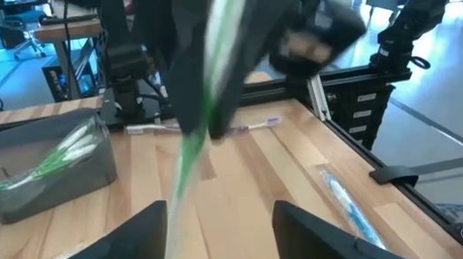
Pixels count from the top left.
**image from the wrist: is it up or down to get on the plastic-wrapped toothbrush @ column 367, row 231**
Down

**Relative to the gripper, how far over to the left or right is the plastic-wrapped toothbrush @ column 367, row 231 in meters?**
0.182 metres right

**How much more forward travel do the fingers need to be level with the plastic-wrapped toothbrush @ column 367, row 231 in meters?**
Around 0.187 metres

